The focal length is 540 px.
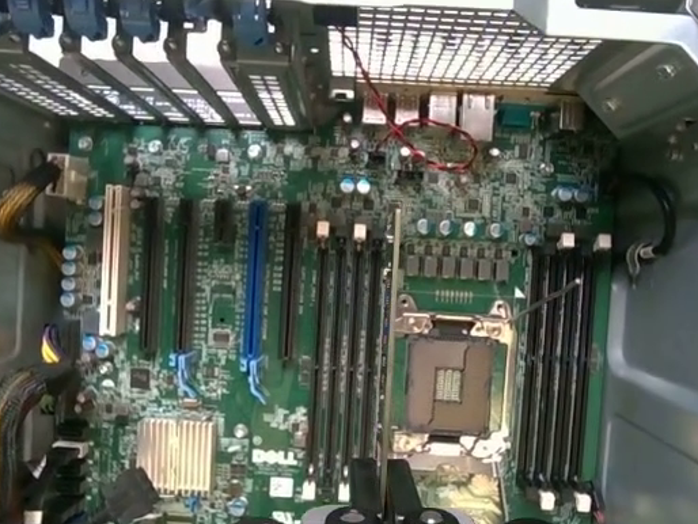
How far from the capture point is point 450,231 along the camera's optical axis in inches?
12.12

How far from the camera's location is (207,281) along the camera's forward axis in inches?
12.37

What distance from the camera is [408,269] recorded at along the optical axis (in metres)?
0.31

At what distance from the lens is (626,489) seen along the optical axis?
28.4cm

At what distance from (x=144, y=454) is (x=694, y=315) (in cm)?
29.6

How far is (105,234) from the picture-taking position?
0.30 m

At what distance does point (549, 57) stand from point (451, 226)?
103mm

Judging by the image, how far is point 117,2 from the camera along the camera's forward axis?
190 millimetres

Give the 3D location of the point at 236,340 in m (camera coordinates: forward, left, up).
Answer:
(0.314, 0.066, -0.046)

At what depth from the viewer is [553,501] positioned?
29.7 centimetres

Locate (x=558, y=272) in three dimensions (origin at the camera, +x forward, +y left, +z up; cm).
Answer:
(31.2, -12.2, -0.6)

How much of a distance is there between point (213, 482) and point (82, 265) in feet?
0.49

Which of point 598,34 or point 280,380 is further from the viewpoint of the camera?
point 280,380

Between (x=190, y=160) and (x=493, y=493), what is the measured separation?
26.6 centimetres

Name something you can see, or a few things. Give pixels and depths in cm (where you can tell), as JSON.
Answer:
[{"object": "ram", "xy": [386, 350]}, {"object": "CPU socket", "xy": [451, 384], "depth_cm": 31.4}]

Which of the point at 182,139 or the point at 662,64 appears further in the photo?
the point at 182,139

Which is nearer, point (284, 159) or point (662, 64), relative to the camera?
point (662, 64)

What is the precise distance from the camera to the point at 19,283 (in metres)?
0.28
